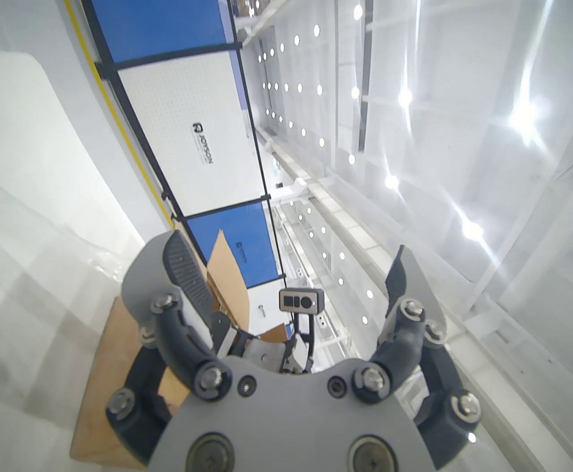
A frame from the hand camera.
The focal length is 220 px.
**How far does the camera sit from the spot at (97, 305)?
[A] 0.53 metres
[B] 0.31 metres**
[B]

**Is the spot at (417, 96) farther from the camera than the spot at (256, 52), or is it the other way around?
[A] the spot at (417, 96)
[B] the spot at (256, 52)**
[B]

**Estimate depth: the spot at (261, 287).
[A] 3.58 metres
[B] 7.40 metres**
[A]

**Quick one: depth of the spot at (371, 77)?
[A] 4.73 metres
[B] 7.27 metres
[C] 11.20 metres
[D] 17.23 metres**
[B]

